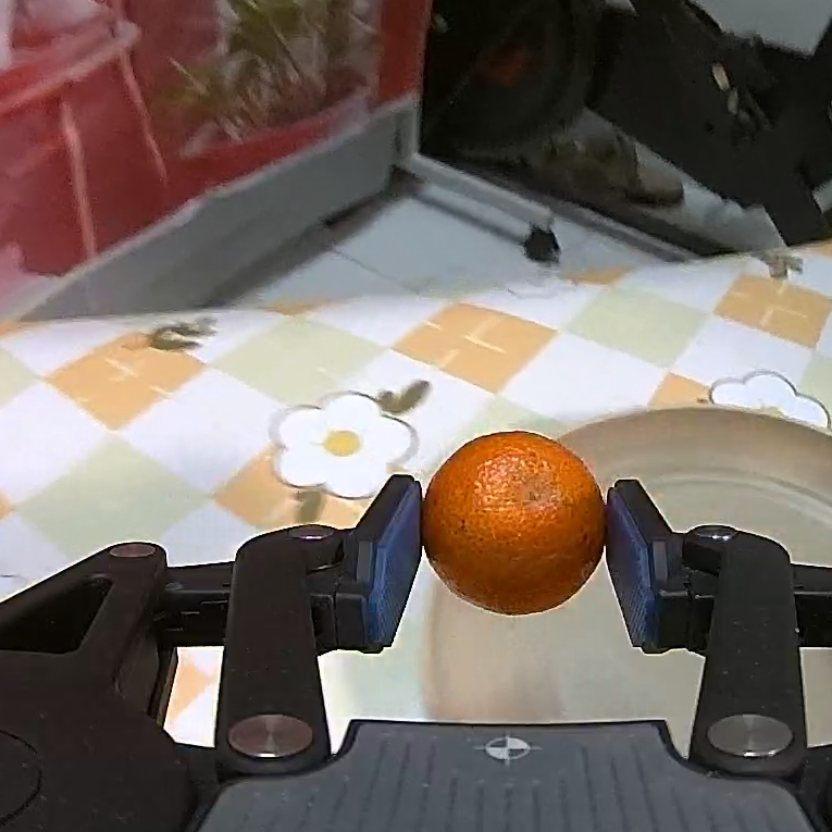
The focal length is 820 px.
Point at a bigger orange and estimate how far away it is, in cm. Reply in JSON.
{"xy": [512, 522], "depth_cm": 14.3}
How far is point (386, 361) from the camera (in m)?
0.357
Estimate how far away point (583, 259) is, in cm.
130.3
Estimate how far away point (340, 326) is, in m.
0.375
